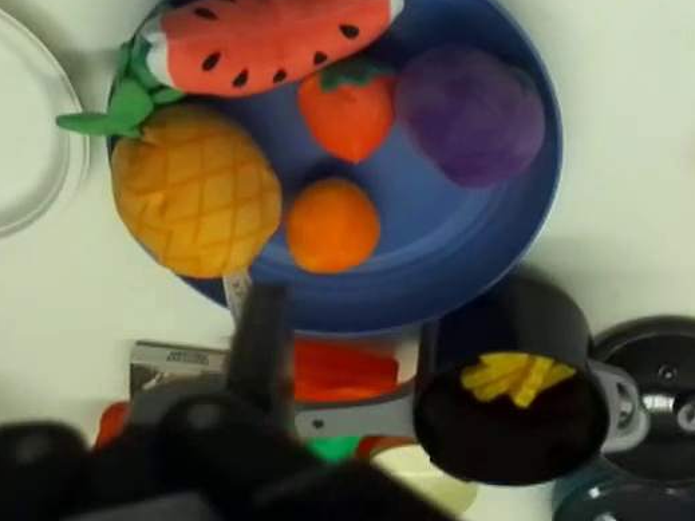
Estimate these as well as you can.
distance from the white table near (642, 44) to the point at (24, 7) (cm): 33.9
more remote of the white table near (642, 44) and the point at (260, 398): white table near (642, 44)
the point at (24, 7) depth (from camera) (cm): 53.6
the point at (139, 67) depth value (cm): 49.1
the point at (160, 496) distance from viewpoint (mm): 114
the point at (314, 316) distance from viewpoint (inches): 24.4
